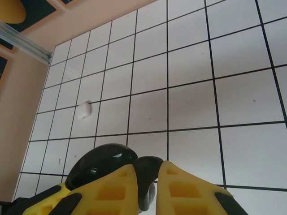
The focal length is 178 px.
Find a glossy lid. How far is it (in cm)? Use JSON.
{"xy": [101, 166], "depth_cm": 10.8}
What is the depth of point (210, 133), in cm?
32.5
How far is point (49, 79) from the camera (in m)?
0.675
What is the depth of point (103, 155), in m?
0.107
